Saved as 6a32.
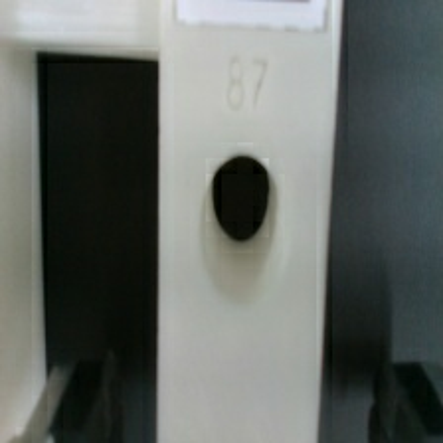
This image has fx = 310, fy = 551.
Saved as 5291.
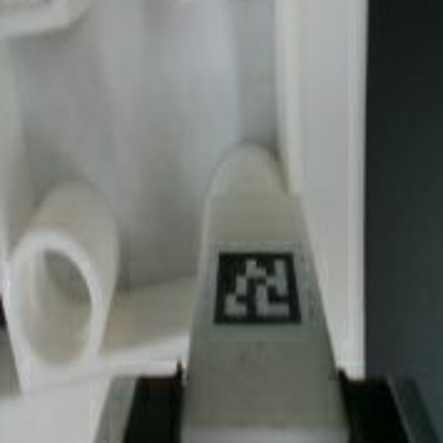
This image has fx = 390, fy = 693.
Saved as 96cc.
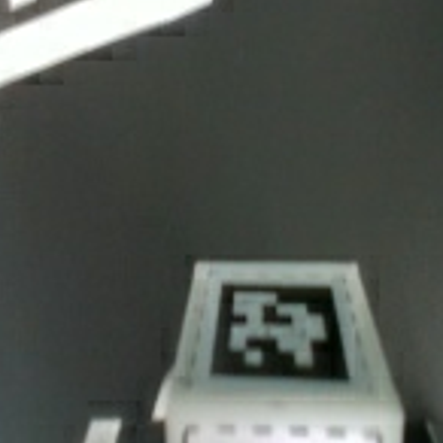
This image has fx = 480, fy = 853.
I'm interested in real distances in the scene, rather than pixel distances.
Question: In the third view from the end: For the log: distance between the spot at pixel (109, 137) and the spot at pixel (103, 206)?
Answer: 0.4 inches.

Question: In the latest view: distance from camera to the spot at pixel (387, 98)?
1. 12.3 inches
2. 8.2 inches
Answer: 2

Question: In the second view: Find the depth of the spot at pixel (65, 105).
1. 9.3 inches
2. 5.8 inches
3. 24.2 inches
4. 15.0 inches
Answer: 2

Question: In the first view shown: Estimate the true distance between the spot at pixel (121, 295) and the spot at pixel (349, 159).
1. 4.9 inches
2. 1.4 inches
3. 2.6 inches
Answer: 3

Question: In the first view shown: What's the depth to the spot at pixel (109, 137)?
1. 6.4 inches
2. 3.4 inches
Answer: 2

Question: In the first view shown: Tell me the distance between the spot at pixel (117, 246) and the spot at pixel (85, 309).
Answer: 0.6 inches.

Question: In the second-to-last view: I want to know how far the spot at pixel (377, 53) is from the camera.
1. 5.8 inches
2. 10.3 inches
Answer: 1

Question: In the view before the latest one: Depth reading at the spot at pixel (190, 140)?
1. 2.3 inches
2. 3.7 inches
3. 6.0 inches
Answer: 3

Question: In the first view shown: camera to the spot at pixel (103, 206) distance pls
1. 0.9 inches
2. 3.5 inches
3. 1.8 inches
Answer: 2

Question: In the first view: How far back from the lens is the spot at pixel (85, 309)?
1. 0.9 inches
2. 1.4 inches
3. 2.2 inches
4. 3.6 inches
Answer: 4

